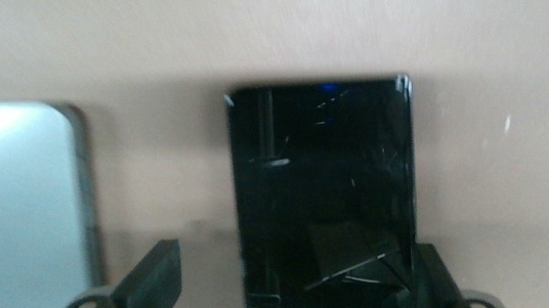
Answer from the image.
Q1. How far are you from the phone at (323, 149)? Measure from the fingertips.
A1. That's about 0.045 m.

